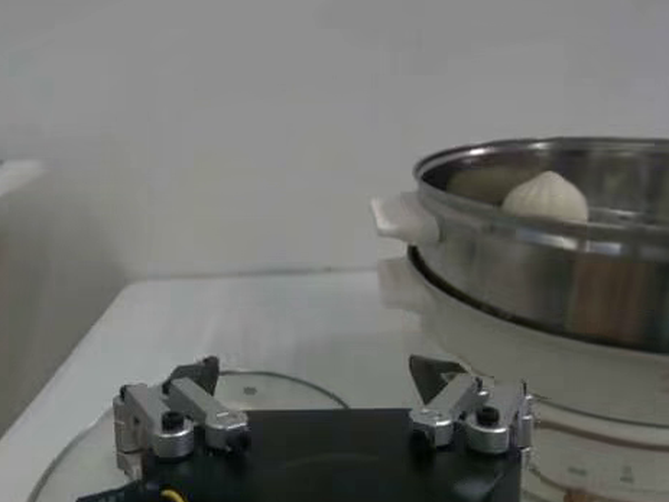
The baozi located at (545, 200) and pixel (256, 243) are 42.0 centimetres apart.
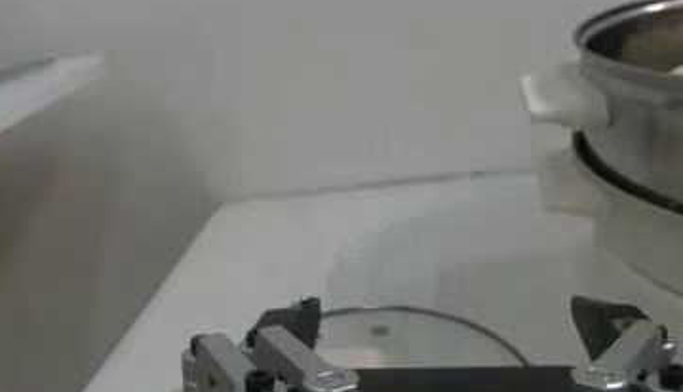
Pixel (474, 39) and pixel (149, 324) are 43.7 centimetres apart.
